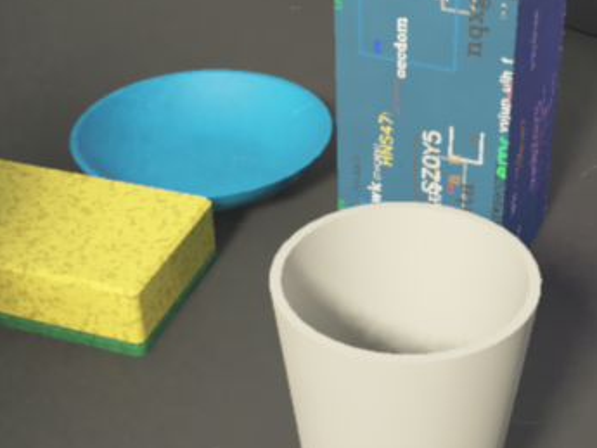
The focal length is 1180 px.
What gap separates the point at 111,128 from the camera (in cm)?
59.7

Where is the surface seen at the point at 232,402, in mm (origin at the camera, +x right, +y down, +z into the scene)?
(-25, 68, 448)

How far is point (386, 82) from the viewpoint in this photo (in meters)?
0.459

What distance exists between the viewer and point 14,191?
20.34 inches

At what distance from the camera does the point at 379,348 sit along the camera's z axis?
38.5 centimetres

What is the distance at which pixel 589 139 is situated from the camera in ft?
1.978

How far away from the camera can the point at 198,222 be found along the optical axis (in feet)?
1.629

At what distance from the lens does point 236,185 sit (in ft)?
1.868

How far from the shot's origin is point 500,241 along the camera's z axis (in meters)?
0.348

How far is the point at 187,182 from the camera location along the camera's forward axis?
574 mm

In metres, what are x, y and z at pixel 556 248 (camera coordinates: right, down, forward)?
(0.115, 0.011, 0.524)
